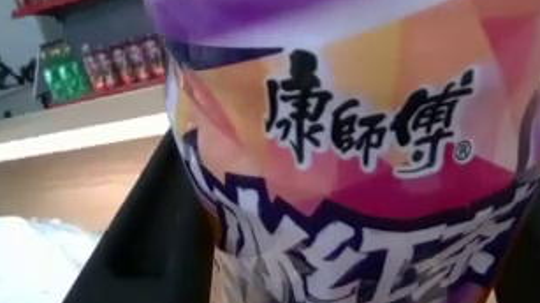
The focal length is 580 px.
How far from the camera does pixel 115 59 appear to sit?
2186mm

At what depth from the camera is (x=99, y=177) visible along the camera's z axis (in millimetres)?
708

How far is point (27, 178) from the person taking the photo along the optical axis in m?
0.737

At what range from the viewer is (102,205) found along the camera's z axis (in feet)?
2.346

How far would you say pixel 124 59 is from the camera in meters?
2.195
